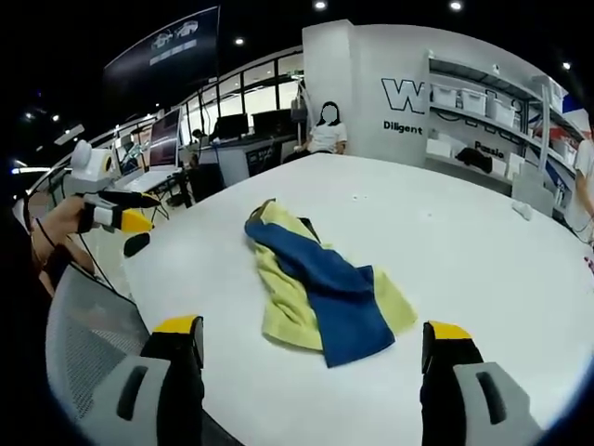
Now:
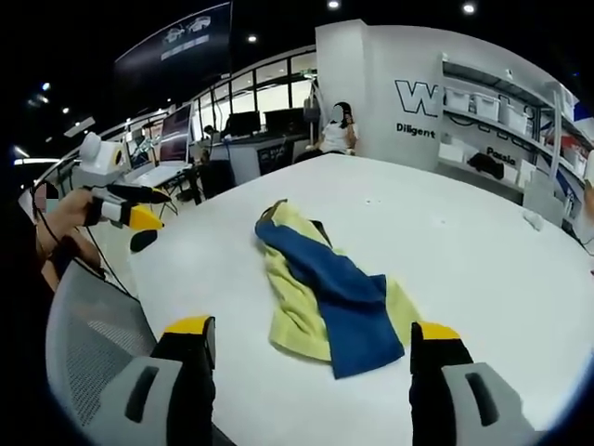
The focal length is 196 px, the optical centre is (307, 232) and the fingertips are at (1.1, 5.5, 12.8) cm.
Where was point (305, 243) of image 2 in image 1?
[294, 239]
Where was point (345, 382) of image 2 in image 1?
[338, 370]
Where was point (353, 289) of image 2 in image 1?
[341, 280]
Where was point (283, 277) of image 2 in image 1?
[273, 272]
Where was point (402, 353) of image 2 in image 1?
[392, 340]
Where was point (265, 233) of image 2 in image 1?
[255, 232]
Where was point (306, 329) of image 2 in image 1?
[297, 320]
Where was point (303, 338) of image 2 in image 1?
[295, 329]
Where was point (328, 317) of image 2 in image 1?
[317, 308]
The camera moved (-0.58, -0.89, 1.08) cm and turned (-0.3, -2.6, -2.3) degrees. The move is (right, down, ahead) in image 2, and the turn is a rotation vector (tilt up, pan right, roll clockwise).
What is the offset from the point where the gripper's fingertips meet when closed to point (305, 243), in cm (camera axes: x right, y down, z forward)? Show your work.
Same point in image 1: (294, 239)
Lens distortion: small
Corrected for the turn = (294, 239) rotated by (0.3, 2.6, 2.3) degrees = (303, 238)
Disparity in y = 238 - 243 = -5 px, too small to triangulate
Estimated depth: about 32.0 cm
Right of the camera = (x - centre x) * depth / focal length = (305 - 307) * 32.0 / 196 = -0.3 cm
Down from the camera = (y - centre y) * depth / focal length = (243 - 232) * 32.0 / 196 = 1.8 cm
From the fingertips = (right, down, depth) - fingertips = (-0.3, 1.8, 32.0) - (1.1, 5.5, 12.8) = (-1.4, -3.7, 19.2) cm
Would the fingertips close on that exact spot? no
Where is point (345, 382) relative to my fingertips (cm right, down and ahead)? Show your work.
Same point in image 1: (338, 370)
Lens distortion: too large to triangulate
Estimated depth: about 16.9 cm
Right of the camera: about 4.3 cm
Down from the camera: about 16.7 cm
From the fingertips = (right, down, depth) - fingertips = (4.3, 16.7, 16.9) - (1.1, 5.5, 12.8) = (3.2, 11.2, 4.1) cm
Would the fingertips close on that exact spot? no
